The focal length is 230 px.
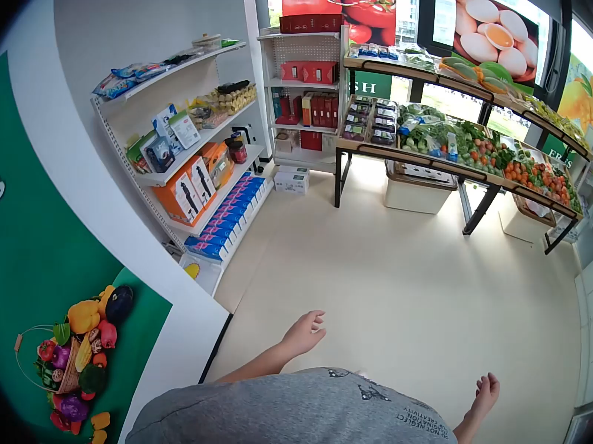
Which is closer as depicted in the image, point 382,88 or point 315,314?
point 315,314

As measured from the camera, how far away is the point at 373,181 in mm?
1962

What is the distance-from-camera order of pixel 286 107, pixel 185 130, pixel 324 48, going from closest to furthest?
pixel 185 130 < pixel 324 48 < pixel 286 107

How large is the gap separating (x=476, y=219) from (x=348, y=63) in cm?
150.2

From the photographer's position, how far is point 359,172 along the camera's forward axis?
6.696 feet

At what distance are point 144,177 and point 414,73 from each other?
1.635 meters

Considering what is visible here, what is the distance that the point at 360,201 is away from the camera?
184.2cm

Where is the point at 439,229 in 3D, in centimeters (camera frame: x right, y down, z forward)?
(113.8, 6.5, 157.4)

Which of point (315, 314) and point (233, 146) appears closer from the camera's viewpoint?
point (315, 314)

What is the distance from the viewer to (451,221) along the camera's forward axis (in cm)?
157.2

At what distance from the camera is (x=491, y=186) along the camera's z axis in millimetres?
1169

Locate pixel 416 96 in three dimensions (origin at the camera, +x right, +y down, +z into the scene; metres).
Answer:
(0.931, -0.983, 1.410)

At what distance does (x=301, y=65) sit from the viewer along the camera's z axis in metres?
1.467

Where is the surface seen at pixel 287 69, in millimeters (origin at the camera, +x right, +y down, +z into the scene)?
(-91, -1236, 1551)

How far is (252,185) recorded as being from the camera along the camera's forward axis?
172.0 cm

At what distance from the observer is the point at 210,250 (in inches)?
54.94

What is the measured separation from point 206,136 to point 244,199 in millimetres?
634

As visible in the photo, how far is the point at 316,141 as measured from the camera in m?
2.020

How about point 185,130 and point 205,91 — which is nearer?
point 185,130

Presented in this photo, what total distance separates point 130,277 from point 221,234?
860 mm

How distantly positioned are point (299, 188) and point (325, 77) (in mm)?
921

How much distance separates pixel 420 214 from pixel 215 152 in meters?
1.579

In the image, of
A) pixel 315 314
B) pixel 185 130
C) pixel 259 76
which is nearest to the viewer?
pixel 315 314
